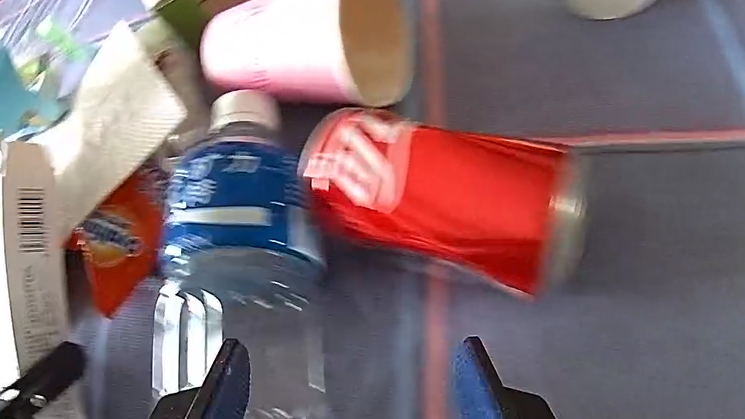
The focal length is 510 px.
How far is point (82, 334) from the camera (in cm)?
25.7
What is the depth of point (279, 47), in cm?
21.4
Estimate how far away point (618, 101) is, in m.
0.206
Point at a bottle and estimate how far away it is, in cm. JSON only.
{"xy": [236, 207], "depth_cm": 18.2}
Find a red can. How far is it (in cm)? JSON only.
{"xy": [441, 198], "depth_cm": 16.0}
